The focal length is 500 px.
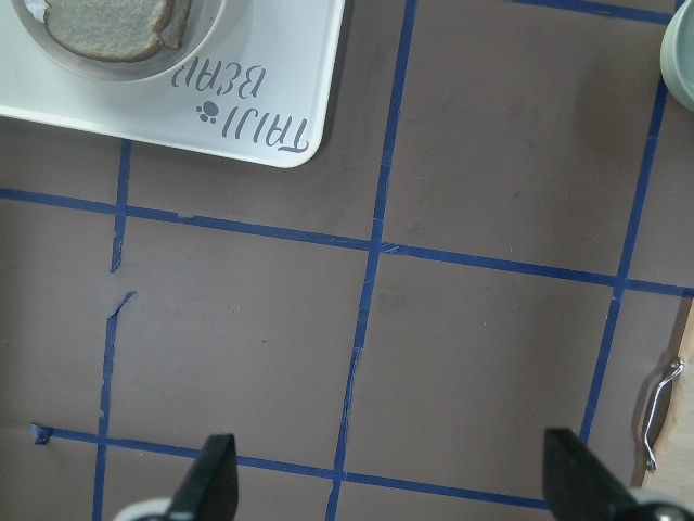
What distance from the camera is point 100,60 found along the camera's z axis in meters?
0.428

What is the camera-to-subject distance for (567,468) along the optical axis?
129 millimetres

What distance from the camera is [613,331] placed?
1.589 ft

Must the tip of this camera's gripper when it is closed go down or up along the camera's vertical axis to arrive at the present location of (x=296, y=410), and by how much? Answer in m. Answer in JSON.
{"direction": "down", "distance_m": 0.095}

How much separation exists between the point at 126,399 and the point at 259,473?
0.155 meters

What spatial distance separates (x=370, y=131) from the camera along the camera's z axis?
18.23 inches

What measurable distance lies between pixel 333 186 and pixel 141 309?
223 millimetres

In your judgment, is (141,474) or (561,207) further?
(141,474)

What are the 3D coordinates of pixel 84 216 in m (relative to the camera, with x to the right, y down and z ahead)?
(-0.257, -0.039, 0.477)

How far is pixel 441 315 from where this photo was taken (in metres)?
0.487

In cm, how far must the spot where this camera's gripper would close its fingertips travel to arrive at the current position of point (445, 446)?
38.0

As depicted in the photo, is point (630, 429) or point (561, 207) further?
point (630, 429)

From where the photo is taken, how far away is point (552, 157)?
1.515 ft

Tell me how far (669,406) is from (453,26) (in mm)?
418

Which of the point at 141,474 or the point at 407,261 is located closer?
the point at 407,261

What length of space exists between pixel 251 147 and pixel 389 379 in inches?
10.29

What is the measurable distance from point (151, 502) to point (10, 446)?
15.7 cm

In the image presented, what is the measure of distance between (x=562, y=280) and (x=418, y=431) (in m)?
0.205

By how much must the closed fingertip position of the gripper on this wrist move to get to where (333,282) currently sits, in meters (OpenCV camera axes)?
(-0.030, -0.035, 0.325)

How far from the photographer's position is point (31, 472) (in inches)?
20.57

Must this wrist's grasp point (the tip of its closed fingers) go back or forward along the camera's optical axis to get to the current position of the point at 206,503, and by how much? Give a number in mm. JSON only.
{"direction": "back", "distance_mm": 45}

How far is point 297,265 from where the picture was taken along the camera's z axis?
0.483 m

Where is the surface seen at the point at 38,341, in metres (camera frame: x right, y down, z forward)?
(-0.313, 0.084, 0.496)

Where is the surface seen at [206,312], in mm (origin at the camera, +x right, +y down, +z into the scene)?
(-143, 54, 489)

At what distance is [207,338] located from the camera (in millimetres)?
493
